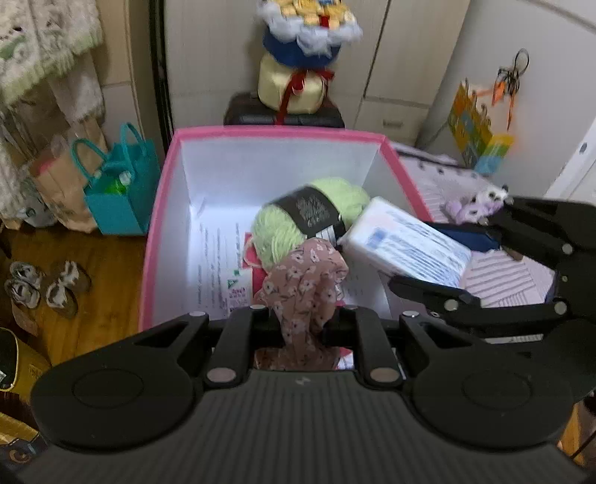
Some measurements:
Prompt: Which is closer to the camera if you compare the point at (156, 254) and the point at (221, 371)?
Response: the point at (221, 371)

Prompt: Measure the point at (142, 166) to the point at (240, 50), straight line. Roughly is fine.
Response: around 49 centimeters

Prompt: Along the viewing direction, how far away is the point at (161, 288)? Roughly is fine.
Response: around 16 centimeters

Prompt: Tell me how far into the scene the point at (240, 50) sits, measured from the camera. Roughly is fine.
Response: around 72 centimeters

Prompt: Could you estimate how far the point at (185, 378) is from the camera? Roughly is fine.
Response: around 5 centimeters

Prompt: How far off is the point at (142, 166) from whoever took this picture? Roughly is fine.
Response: around 79 centimeters

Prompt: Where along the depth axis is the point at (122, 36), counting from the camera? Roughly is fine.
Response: around 63 centimeters

